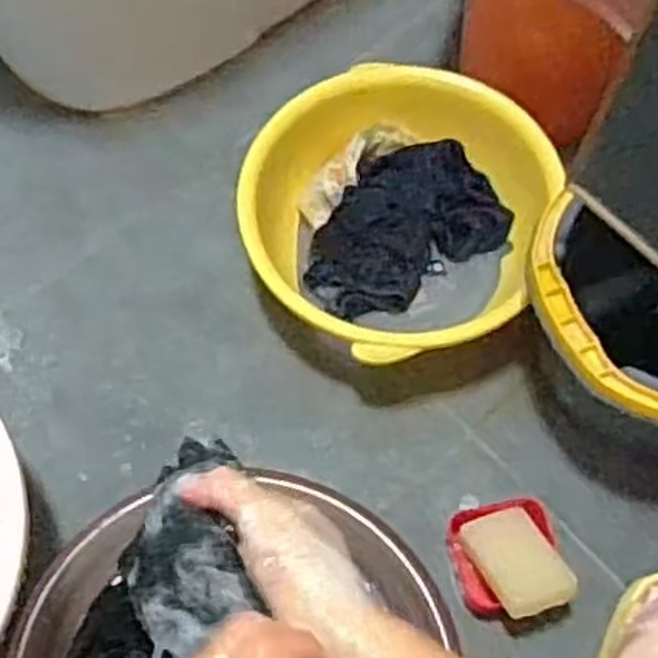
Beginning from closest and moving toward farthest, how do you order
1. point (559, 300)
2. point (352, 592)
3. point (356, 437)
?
point (352, 592) → point (559, 300) → point (356, 437)

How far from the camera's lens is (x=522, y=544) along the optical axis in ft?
2.558

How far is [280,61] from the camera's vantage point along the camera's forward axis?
3.576 feet

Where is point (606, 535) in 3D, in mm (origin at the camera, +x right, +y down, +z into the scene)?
(253, 191, 880)

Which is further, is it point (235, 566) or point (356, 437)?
point (356, 437)

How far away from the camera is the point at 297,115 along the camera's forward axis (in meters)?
0.904

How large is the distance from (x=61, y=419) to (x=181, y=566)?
1.725ft

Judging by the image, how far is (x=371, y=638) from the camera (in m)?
0.366

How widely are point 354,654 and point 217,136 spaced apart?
31.09 inches

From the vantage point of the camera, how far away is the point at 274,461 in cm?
89.0

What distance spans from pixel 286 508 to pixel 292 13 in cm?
81.9

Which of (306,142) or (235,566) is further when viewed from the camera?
(306,142)

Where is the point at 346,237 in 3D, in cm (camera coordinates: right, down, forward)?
(1.6, -8.9, 96.7)

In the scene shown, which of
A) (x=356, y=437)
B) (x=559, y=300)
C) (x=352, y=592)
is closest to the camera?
(x=352, y=592)

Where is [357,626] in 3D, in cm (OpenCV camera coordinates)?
(1.1, 11.8, 36.8)

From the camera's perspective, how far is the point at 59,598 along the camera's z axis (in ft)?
2.342

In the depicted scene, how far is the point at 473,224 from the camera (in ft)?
3.210

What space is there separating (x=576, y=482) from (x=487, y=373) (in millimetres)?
131

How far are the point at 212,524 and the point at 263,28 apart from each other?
796mm

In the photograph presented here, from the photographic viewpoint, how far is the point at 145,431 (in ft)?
2.910

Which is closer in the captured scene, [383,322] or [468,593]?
[468,593]

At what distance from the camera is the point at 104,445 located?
873 millimetres

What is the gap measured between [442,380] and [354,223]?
0.598ft
